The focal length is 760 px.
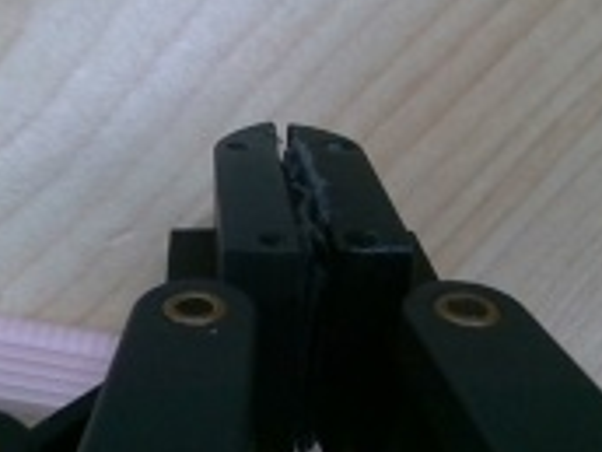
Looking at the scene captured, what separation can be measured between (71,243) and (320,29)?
2.15 inches

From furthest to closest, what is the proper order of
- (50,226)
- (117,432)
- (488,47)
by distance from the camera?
1. (488,47)
2. (50,226)
3. (117,432)

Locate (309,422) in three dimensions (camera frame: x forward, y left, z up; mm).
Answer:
(86, -1, -21)

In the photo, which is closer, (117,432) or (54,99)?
(117,432)

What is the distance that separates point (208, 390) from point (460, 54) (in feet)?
0.300

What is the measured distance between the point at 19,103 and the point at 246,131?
0.036 metres

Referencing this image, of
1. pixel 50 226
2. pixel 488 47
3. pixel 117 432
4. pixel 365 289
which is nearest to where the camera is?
pixel 117 432

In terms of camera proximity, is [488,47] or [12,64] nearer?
[12,64]

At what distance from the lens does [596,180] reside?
139 millimetres

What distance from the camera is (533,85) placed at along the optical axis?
0.138 metres

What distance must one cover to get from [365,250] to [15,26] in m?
0.070

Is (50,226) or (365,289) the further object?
(50,226)

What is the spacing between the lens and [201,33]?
0.399 feet

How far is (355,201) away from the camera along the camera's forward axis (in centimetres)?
8.5

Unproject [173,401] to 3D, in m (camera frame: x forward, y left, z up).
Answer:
(0.061, 0.010, -0.014)

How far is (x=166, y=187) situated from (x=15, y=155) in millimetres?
23

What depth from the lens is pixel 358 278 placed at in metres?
0.079

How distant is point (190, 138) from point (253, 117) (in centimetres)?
1.1

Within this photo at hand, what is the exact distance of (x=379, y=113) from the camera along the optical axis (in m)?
0.129

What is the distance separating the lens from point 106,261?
0.112 meters

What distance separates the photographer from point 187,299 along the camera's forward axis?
0.074 m

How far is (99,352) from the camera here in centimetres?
11.0

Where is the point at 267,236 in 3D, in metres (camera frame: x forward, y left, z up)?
(0.080, 0.004, -0.001)
